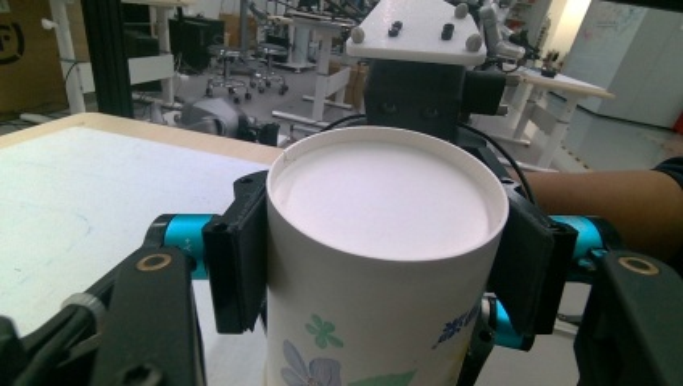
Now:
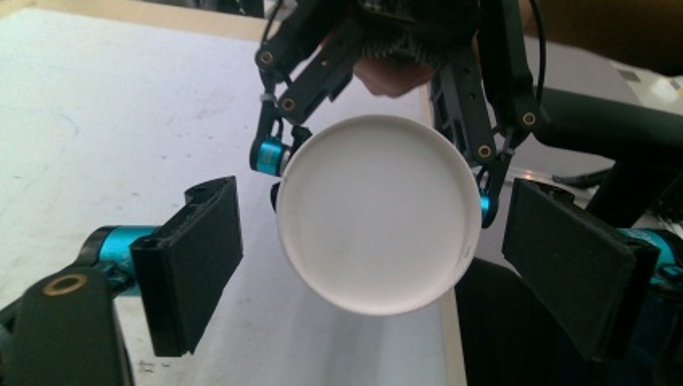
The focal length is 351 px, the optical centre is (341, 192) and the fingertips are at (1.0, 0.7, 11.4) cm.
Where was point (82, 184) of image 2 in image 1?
[80, 281]
